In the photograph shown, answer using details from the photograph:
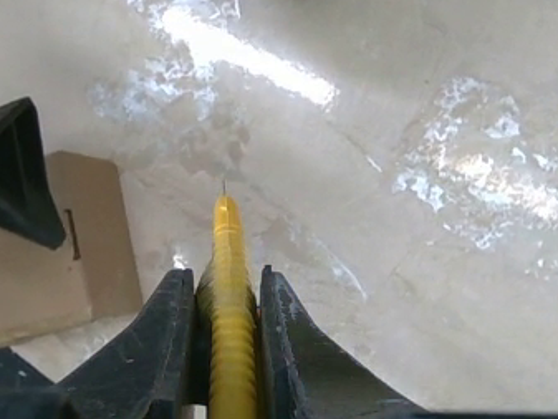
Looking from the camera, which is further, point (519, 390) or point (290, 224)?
point (290, 224)

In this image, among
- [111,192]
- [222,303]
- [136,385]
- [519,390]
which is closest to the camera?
[136,385]

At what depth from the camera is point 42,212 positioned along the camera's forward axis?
320 millimetres

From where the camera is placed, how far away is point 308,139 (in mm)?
392

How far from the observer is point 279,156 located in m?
0.40

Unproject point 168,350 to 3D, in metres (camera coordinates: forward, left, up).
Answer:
(0.098, 0.017, -0.021)

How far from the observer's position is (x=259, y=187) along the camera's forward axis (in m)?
0.40

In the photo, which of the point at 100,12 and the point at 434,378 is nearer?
the point at 434,378

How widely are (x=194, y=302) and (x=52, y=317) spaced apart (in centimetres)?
26.5

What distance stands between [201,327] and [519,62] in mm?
297

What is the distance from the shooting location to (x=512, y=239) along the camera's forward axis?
357 mm

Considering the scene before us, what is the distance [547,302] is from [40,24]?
1.229ft

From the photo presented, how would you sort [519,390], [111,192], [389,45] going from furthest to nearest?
[111,192], [389,45], [519,390]

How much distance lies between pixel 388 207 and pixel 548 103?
101mm

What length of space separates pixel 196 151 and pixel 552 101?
0.21 metres

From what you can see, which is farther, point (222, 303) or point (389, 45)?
point (389, 45)

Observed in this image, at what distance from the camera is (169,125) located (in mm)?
419

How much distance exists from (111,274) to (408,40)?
0.727ft

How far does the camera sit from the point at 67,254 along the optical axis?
0.36 meters

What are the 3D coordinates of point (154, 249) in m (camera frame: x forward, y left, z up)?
(0.416, 0.080, -0.026)

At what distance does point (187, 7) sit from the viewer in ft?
1.38

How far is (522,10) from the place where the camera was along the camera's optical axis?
1.192 feet

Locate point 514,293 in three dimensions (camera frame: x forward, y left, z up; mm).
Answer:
(355, -125, -45)
